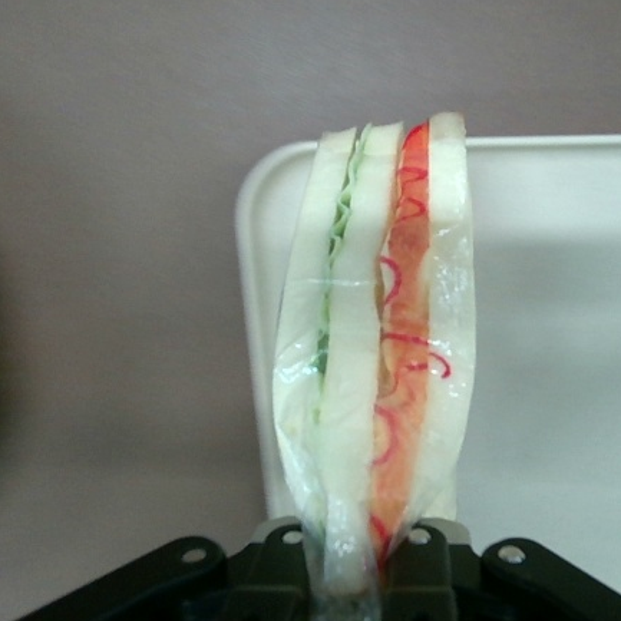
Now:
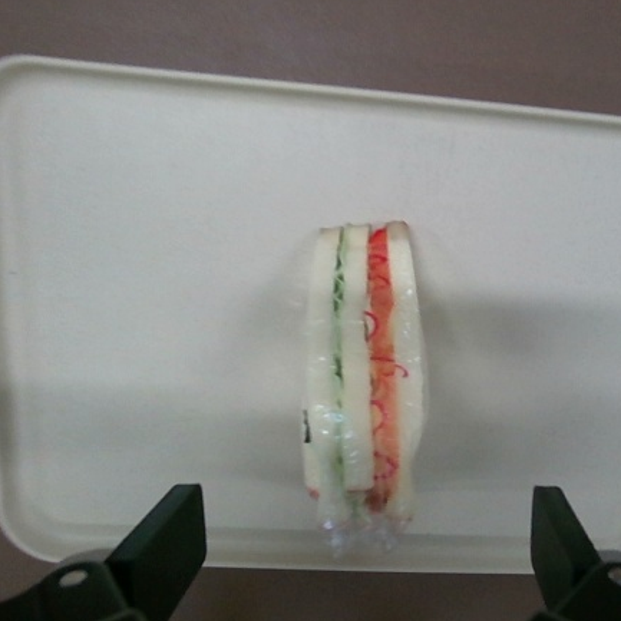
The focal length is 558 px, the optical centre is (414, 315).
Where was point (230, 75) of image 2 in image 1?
[521, 131]
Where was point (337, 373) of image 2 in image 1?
moved
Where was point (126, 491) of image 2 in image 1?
hidden
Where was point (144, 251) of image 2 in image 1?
hidden
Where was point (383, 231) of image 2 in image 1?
moved
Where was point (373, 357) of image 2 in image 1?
moved
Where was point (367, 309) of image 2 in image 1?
moved
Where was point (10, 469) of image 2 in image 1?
hidden
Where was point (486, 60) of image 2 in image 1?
out of view
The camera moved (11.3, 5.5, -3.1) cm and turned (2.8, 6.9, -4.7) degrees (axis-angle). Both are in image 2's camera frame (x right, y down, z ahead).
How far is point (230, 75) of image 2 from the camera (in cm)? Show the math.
In image 1: (521, 131)
Lens distortion: small
Corrected for the turn = (521, 131) rotated by (-2.8, -6.9, 4.7) degrees = (465, 170)
Disparity in x = 465 − 230 = 235 px
Pixels from centre = 465 − 414 = 51 px
Depth = (focal length × move right − pixels from centre × move ahead) ÷ disparity = (558 × 11.3 − 51 × (-3.1)) ÷ 235 = (6305.4 − (-158.1)) ÷ 235 = 6463.5 ÷ 235 = 27.5 cm
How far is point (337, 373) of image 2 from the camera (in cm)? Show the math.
In image 1: it moved, so can't triangulate
Depth by eye ≈ 23.8 cm
